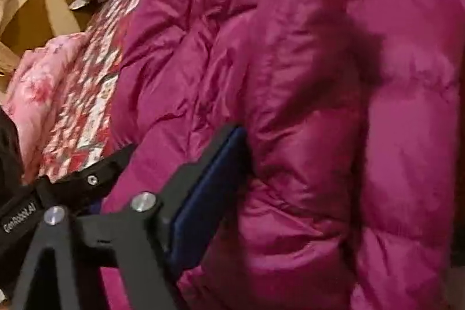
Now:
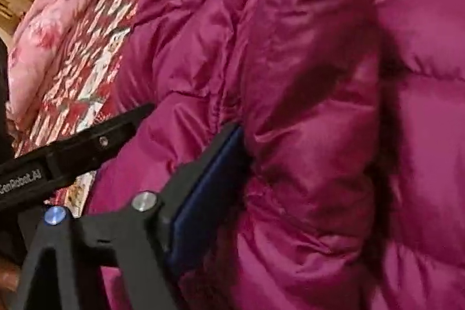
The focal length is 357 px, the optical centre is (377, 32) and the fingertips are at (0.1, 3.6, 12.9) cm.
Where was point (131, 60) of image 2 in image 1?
[121, 101]
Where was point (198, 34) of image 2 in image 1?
[180, 68]
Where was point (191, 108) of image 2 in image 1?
[176, 130]
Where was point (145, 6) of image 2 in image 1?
[131, 50]
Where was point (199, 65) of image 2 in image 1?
[183, 94]
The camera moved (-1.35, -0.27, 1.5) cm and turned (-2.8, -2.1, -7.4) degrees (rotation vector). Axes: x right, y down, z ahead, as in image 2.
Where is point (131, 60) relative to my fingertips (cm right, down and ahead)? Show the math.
In image 1: (121, 101)
Lens distortion: too large to triangulate
Estimated depth ≈ 16.1 cm
Right of the camera ≈ -13.4 cm
Down from the camera ≈ 1.5 cm
Offset = (right, down, depth) - fingertips = (-13.4, 1.5, 16.1) - (0.1, 3.6, 12.9) = (-13.5, -2.1, 3.2) cm
Between the fingers? no
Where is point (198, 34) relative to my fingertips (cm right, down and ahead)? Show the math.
In image 1: (180, 68)
Lens distortion: too large to triangulate
Estimated depth ≈ 13.5 cm
Right of the camera ≈ -7.5 cm
Down from the camera ≈ 0.1 cm
Offset = (right, down, depth) - fingertips = (-7.5, 0.1, 13.5) - (0.1, 3.6, 12.9) = (-7.6, -3.5, 0.6) cm
Between the fingers? no
